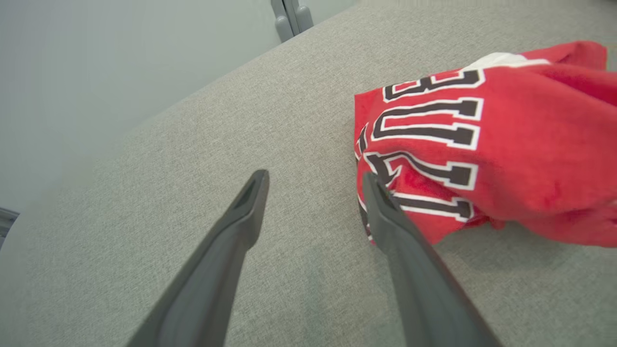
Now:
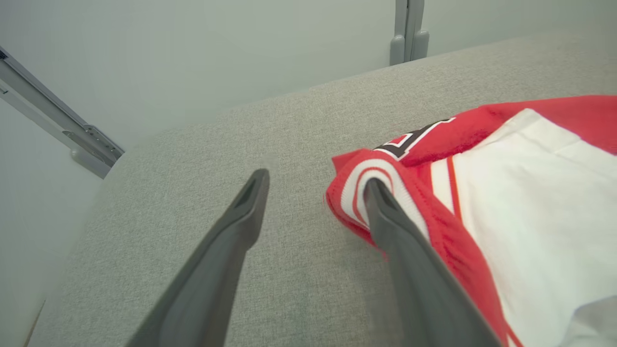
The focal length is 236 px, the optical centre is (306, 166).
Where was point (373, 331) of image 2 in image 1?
[256, 318]
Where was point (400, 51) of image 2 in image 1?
[287, 29]
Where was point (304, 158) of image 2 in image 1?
[180, 174]
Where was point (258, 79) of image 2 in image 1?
[152, 96]
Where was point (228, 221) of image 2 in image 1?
on the gripper
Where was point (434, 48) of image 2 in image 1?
[317, 19]
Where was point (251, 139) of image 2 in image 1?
[129, 170]
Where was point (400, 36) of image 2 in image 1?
[282, 17]
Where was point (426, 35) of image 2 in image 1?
[306, 10]
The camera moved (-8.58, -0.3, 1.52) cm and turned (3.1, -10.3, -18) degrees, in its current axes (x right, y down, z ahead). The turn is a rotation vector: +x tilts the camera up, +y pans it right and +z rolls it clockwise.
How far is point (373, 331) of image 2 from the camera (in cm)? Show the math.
Match in image 1: (256, 318)
Lens distortion: small
Without the rotation = (256, 318) rotated by (-3.1, 10.3, 18) degrees = (252, 314)
Shift in x = 252 - 373 = -121 px
Pixels from centre = 252 - 306 = -54 px
Depth = (focal length * move right - pixels from centre * move ahead) / shift = (236 * (-8.58) - (-54) * 1.52) / (-121) = (-2024.88 - (-82.08)) / (-121) = -1942.8 / (-121) = 16.1 cm
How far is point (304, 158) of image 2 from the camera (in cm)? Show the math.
Match in image 1: (180, 174)
Lens distortion: small
Without the rotation = (180, 174) rotated by (-3.1, 10.3, 18) degrees = (231, 155)
Shift in x = 231 - 304 = -73 px
Pixels from centre = 231 - 306 = -75 px
Depth = (focal length * move right - pixels from centre * move ahead) / shift = (236 * (-8.58) - (-75) * 1.52) / (-73) = (-2024.88 - (-114)) / (-73) = -1910.88 / (-73) = 26.2 cm
